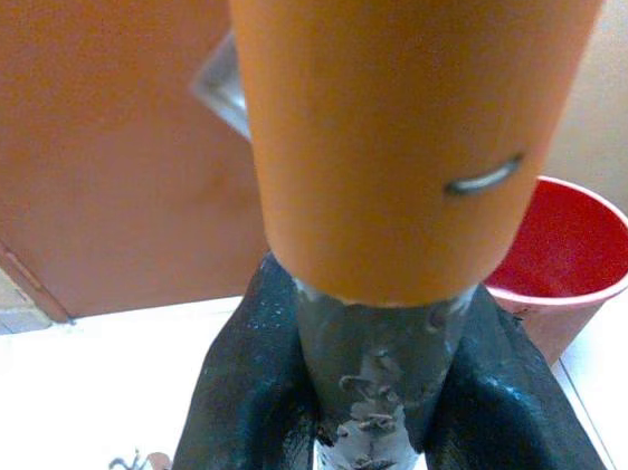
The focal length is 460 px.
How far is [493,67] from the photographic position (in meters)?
0.04

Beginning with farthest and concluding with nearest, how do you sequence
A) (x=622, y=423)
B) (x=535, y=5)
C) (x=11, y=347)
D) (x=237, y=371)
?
1. (x=11, y=347)
2. (x=622, y=423)
3. (x=237, y=371)
4. (x=535, y=5)

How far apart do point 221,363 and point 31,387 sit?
1.04 m

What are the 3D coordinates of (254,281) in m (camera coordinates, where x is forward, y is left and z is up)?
(0.073, 0.010, -0.008)

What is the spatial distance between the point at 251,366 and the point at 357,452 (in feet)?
0.08

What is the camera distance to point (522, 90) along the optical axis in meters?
0.04

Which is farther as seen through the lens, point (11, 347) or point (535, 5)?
point (11, 347)

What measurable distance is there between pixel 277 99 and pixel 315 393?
41mm

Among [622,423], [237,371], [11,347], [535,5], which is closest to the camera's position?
[535,5]

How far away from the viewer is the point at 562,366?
0.82 m

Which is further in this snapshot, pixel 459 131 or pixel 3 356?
pixel 3 356

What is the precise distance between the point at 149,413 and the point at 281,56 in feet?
2.98

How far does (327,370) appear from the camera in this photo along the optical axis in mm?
60

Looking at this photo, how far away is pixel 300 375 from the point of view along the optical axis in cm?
6.1

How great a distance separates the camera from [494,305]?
0.222 ft

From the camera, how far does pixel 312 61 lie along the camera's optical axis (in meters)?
0.04

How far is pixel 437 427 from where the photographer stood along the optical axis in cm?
6.8

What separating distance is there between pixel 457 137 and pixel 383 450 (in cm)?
4.9

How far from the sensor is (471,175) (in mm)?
48

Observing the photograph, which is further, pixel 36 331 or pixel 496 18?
pixel 36 331

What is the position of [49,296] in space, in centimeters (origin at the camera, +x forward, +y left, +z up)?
(96.8, 55.9, -13.0)

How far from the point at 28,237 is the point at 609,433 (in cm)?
107.3

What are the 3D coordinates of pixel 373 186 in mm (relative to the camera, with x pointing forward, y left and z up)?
(49, -6, 5)
